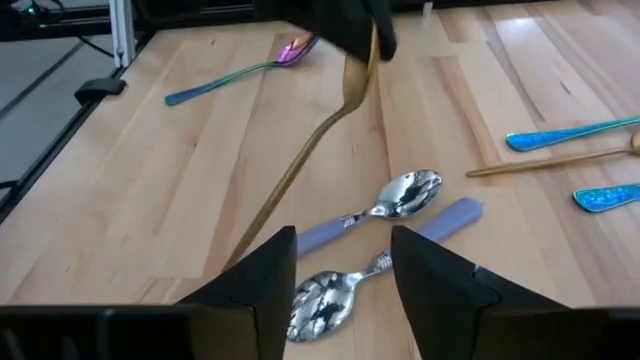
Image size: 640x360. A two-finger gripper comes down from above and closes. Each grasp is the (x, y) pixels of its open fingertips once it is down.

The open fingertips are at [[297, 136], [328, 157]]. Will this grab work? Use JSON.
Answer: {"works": true}

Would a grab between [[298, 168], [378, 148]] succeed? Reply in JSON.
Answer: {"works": false, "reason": "slips"}

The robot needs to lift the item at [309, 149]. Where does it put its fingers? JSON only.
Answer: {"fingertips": [[280, 160], [350, 124]]}

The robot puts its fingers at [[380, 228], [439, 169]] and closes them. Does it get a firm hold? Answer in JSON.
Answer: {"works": false, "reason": "slips"}

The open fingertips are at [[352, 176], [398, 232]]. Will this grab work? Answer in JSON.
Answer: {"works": false, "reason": "slips"}

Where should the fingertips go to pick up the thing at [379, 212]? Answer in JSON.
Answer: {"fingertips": [[388, 176], [419, 230]]}

